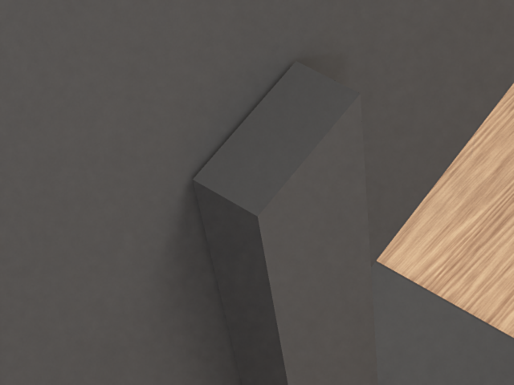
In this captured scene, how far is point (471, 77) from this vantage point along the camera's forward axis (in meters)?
0.62

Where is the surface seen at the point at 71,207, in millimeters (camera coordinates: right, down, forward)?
(-51, 4, 386)

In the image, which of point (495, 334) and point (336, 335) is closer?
point (336, 335)

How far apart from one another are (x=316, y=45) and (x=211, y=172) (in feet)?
0.21

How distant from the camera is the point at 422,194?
2.084ft

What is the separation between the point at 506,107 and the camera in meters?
0.78

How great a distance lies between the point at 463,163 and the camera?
0.77m

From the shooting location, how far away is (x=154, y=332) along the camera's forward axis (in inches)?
18.43

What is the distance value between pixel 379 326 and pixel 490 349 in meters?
0.06

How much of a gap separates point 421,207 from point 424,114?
17.1 centimetres

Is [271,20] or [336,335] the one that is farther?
[336,335]

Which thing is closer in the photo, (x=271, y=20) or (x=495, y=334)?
(x=271, y=20)

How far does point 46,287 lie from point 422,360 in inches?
13.12

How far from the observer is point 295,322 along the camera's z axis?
0.50 metres

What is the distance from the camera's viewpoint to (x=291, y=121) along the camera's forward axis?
1.457 ft

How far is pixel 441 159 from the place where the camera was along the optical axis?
63.5cm

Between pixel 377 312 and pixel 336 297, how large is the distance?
0.19 metres

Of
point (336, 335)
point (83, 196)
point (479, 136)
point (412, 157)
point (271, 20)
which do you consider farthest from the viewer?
point (479, 136)

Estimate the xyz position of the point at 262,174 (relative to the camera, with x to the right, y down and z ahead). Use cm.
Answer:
(0.2, -0.6, 43.4)

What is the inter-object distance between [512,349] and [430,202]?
101mm

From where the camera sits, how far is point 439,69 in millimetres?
578

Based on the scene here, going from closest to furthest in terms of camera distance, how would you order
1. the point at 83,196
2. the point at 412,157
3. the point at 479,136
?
the point at 83,196, the point at 412,157, the point at 479,136

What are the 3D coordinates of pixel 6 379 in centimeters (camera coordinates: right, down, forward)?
(-7.1, 5.3, 40.0)
